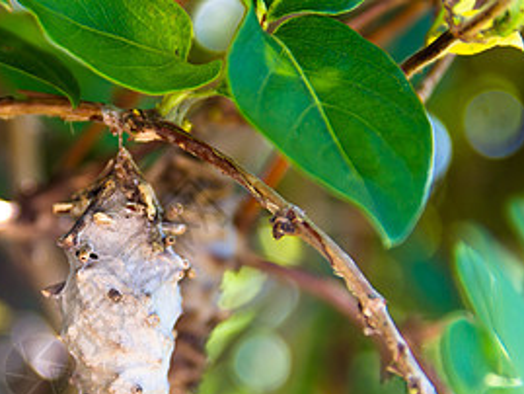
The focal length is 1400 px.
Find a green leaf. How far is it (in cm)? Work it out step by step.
Pixel: (337, 116)
Edge pixels: (246, 16), (423, 207)
Span in the image = √((423 − 246)² + (207 − 16)²) = 260 px
Physical span ≈ 3.8 cm
Distance from the camera = focal length × physical span / span in the image = 1400 × 3.8 / 260 = 20.5 cm
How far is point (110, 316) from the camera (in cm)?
22.0
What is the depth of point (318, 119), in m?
0.204
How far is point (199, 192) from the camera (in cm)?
28.2
